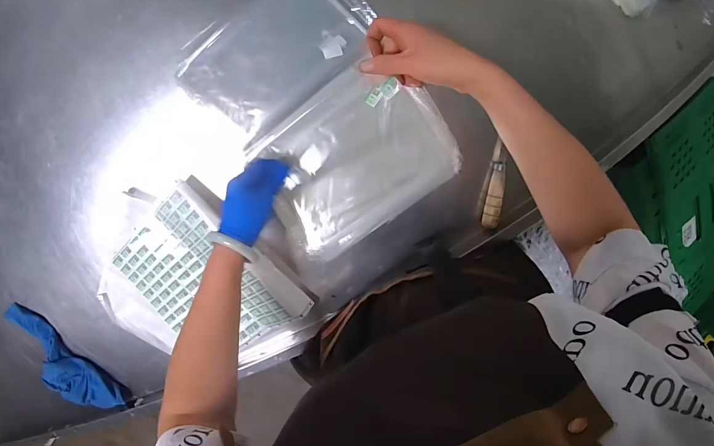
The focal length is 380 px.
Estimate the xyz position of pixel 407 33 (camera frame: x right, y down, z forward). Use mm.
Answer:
(56, -186, 344)

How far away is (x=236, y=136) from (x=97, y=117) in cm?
21.9

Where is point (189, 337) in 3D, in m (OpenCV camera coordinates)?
(-0.174, 0.125, 0.364)

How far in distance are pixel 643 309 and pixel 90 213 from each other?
68.3 centimetres

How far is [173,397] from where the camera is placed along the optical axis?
13.02 inches

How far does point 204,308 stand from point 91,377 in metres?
0.405

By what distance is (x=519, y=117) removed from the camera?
1.082 feet

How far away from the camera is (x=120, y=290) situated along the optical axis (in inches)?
20.09

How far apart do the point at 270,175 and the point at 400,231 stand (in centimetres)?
20.1

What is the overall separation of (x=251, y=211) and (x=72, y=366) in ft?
1.647

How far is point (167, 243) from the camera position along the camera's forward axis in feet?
1.632

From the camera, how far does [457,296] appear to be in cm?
37.7

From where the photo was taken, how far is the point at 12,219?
46.1 cm

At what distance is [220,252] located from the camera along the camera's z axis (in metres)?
0.396

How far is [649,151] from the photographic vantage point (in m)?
0.490

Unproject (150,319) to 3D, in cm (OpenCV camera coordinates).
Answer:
(-32.2, 15.9, 53.0)

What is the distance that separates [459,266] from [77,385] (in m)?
0.692

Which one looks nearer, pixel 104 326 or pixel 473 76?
pixel 473 76

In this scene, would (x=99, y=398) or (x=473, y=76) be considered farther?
(x=99, y=398)

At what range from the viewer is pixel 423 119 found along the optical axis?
47.3 cm
